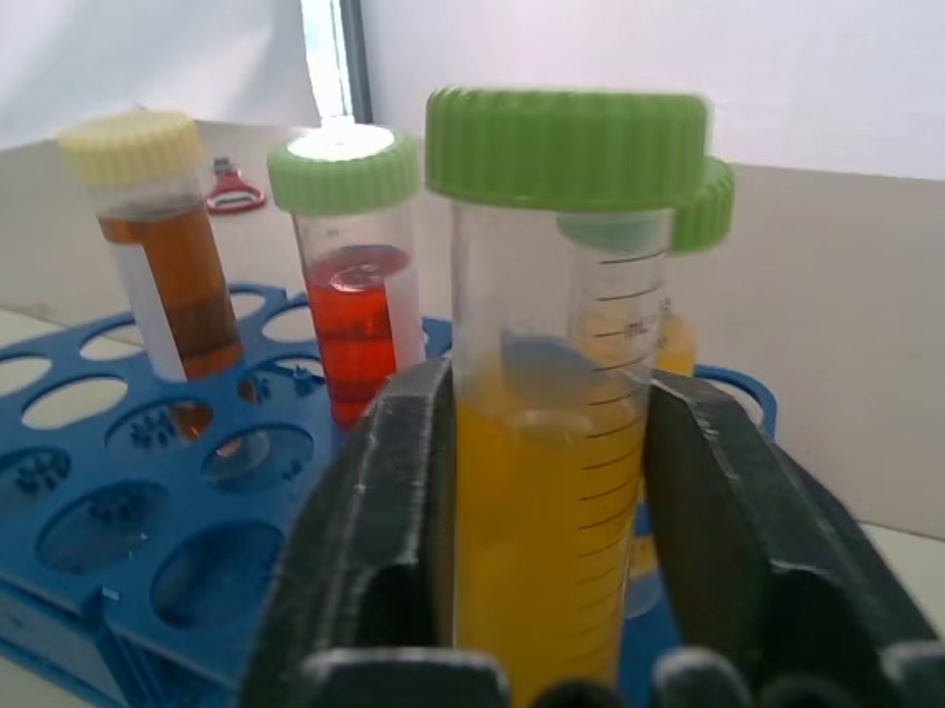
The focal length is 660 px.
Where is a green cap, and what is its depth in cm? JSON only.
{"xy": [528, 149], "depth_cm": 6.7}
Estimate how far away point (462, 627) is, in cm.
9.6
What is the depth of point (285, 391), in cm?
20.7
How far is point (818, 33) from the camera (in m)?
0.705
